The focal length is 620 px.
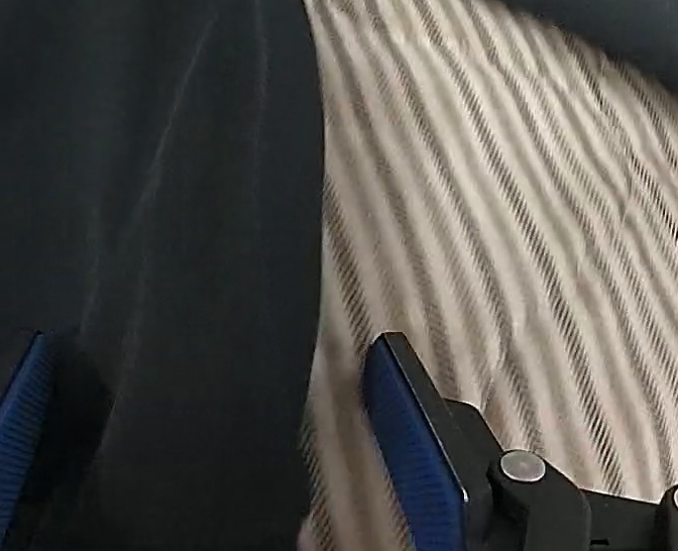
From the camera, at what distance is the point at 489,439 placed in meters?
0.086

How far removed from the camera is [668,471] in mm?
128

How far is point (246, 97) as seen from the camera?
0.471ft

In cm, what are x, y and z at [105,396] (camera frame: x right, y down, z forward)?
(-4.6, 2.6, 12.0)

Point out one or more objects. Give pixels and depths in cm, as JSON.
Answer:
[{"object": "bed", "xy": [600, 203], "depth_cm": 15.8}]

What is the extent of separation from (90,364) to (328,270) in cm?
5.5

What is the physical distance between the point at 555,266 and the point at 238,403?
0.268 ft

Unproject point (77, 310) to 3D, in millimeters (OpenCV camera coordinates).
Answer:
(-55, 9, 126)

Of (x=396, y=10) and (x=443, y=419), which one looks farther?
(x=396, y=10)

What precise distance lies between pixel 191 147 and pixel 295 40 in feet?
0.131

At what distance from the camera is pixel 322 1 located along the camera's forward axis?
7.05 inches

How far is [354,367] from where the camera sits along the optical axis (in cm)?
13.0

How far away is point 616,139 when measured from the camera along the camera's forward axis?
0.558 feet

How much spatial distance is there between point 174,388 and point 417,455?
52mm

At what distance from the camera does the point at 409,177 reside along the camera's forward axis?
15.2 cm

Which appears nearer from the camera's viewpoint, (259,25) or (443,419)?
(443,419)

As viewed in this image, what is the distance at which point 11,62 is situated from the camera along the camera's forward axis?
0.465ft

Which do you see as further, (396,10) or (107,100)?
(396,10)
